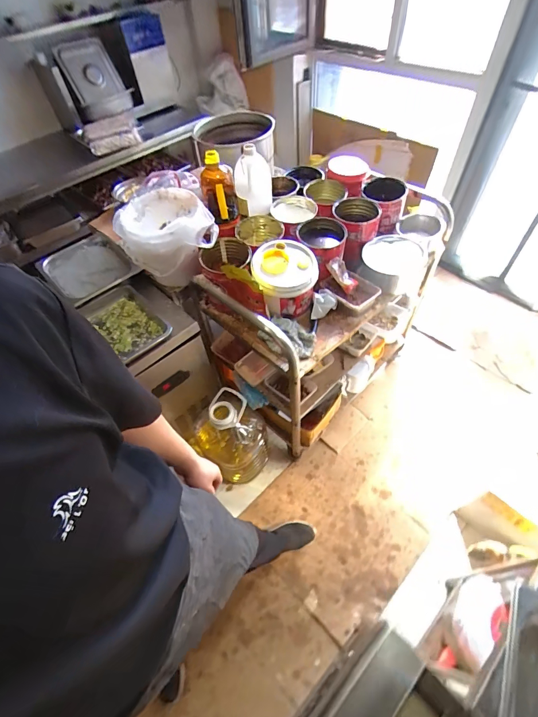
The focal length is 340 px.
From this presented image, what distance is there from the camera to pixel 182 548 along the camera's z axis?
0.44 meters

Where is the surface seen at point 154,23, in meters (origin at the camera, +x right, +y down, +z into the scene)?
(-0.525, -1.539, 1.567)

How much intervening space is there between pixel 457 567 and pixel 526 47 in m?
1.95

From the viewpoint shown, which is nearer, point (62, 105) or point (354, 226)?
point (354, 226)

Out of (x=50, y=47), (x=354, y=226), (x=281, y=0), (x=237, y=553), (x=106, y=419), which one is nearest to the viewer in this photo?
(x=106, y=419)

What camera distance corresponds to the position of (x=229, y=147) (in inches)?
48.72

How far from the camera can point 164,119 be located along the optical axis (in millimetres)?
1672

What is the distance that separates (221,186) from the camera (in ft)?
3.51

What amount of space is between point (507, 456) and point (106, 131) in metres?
2.42

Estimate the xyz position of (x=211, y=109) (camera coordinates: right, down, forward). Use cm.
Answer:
(-32.6, -142.5, 195.2)

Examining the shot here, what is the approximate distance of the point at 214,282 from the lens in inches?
42.15

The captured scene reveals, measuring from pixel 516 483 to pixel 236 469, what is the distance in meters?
1.20

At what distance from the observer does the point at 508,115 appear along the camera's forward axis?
1314 millimetres

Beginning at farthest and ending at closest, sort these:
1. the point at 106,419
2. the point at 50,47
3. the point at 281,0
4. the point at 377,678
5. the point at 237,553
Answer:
the point at 281,0 → the point at 50,47 → the point at 237,553 → the point at 377,678 → the point at 106,419

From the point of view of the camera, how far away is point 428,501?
1528 millimetres

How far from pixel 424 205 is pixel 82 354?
1.35m

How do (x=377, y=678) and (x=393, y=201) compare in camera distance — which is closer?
(x=377, y=678)

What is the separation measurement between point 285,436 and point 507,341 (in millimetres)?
1330

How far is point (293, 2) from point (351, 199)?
1.13 m

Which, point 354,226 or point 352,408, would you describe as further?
point 352,408

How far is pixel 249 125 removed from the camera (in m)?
1.28

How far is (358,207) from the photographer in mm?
1206

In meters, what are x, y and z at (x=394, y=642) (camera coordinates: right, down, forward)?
(0.219, 0.496, 0.596)
